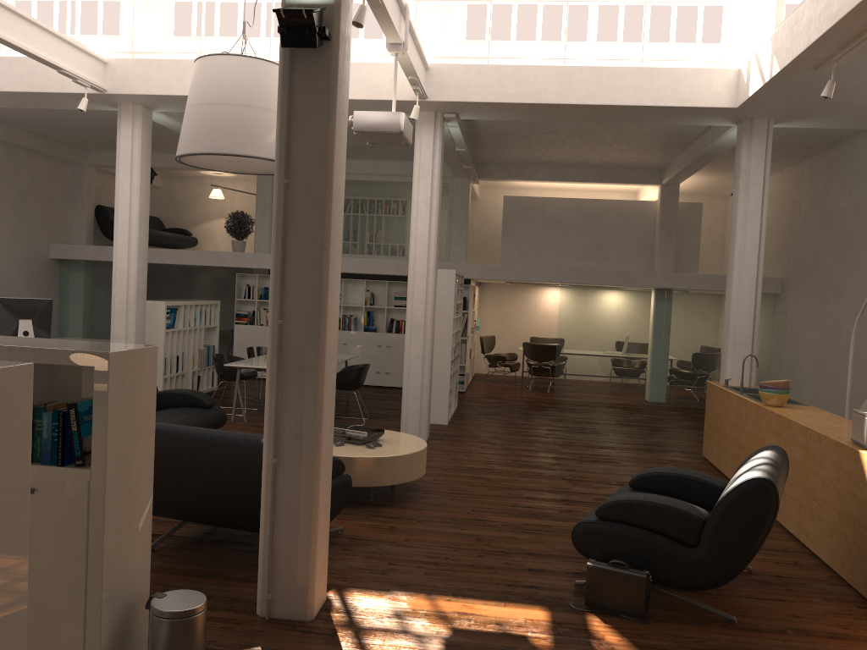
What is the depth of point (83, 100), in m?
10.577
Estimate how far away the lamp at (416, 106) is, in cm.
1011.1
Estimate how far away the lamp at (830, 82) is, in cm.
802.8
